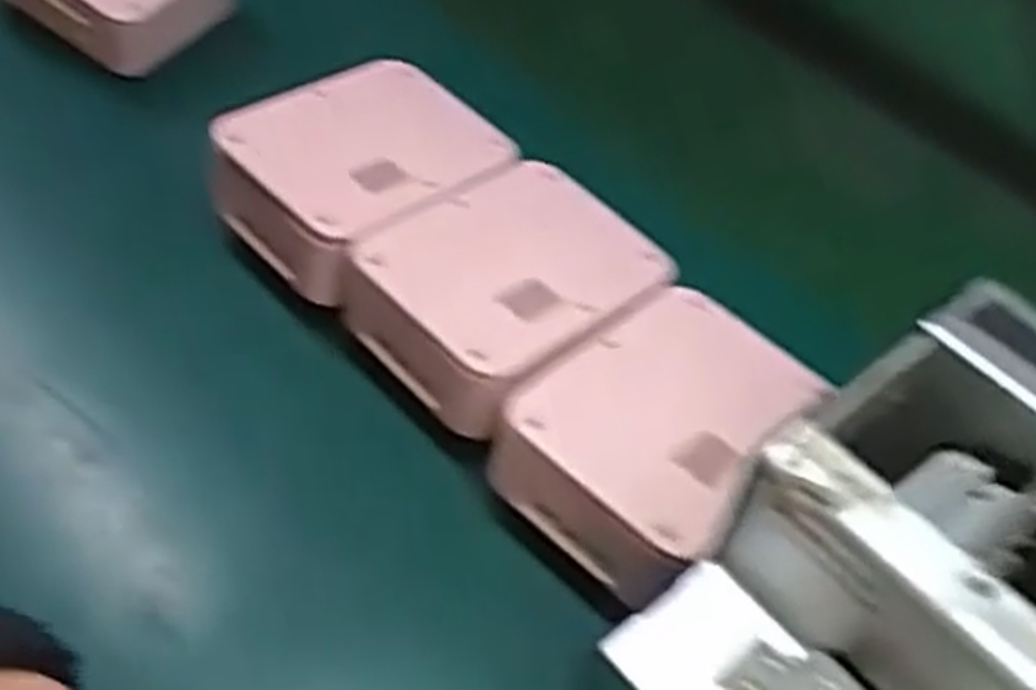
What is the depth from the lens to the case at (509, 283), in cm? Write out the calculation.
Opposite edges: (384, 367), (591, 193)
Physical size across the line of sight ≈ 12.5 cm
Apparent size = √((591 - 384)² + (367 - 193)²) = 270 px
Focal length ≈ 1190 px
Distance from the camera = focal length · physical size / apparent size = 1190 · 12.5 / 270 = 55.1 cm
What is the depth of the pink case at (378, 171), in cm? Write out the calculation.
Opposite edges: (242, 239), (437, 82)
Physical size across the line of sight ≈ 12.4 cm
Apparent size = √((437 - 242)² + (239 - 82)²) = 250 px
Distance from the camera = focal length · physical size / apparent size = 1190 · 12.4 / 250 = 59.0 cm
